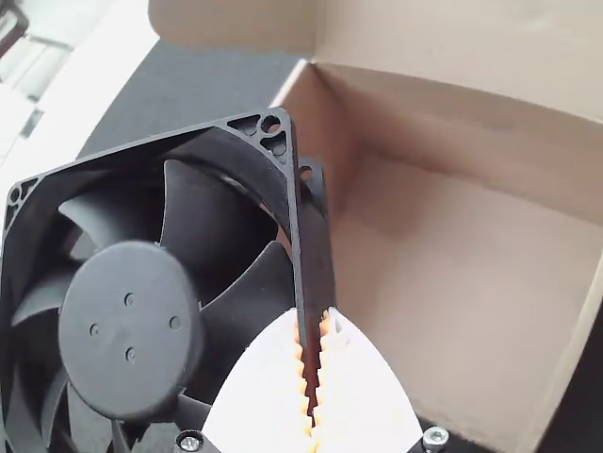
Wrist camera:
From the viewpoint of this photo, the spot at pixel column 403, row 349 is 264 millimeters away.
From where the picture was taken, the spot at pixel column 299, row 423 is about 105 millimeters away.
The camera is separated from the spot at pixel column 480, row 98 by 207 millimeters.
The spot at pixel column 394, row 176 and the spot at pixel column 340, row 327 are 188 millimeters apart.
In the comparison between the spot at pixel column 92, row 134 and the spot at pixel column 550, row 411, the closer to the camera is the spot at pixel column 550, row 411.
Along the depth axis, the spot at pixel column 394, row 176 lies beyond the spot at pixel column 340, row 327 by 172 millimeters.
